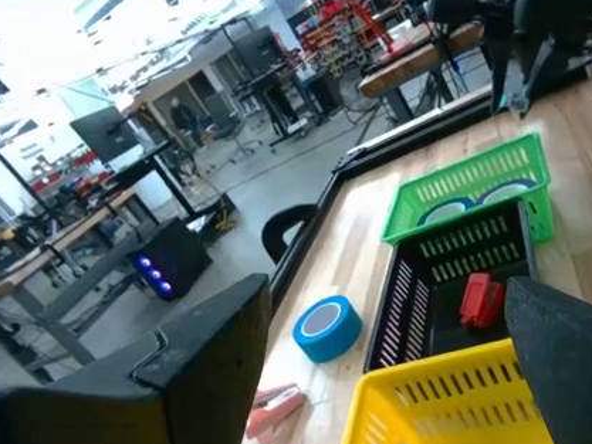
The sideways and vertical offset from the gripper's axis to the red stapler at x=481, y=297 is 9 cm to the right and 11 cm down.
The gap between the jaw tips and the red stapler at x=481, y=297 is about 25 cm.
